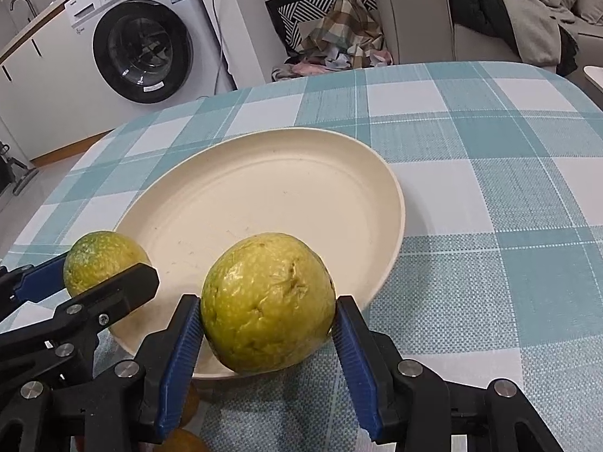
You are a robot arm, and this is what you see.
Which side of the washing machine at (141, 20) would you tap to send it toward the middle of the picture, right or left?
left
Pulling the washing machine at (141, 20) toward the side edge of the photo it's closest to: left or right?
left
